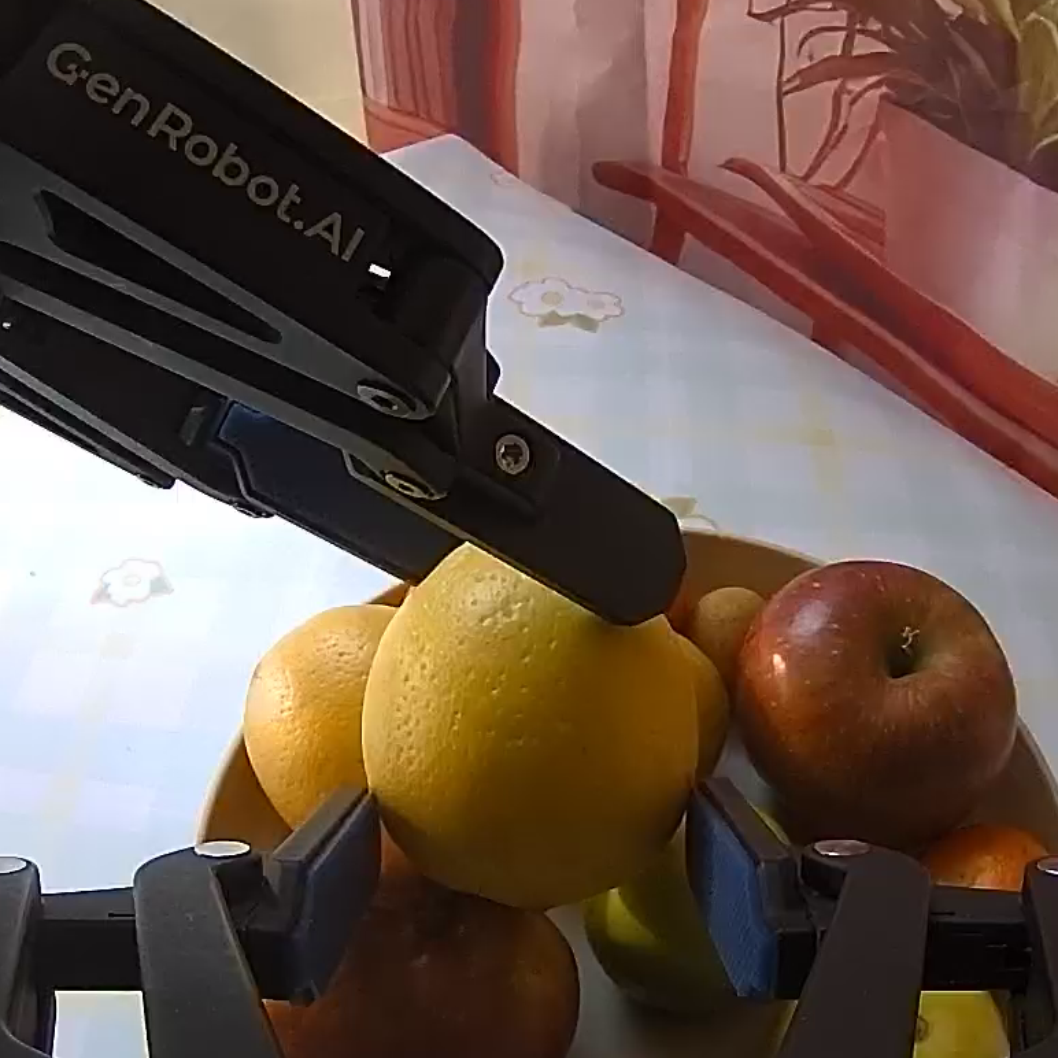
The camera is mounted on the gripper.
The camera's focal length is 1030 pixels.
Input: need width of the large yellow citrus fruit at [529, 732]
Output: around 4.5 centimeters
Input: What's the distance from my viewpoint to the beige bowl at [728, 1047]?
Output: around 19.2 centimeters
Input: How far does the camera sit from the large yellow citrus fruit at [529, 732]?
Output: around 12.3 centimeters
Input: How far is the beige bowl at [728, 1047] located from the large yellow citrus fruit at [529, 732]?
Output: around 11.3 centimeters
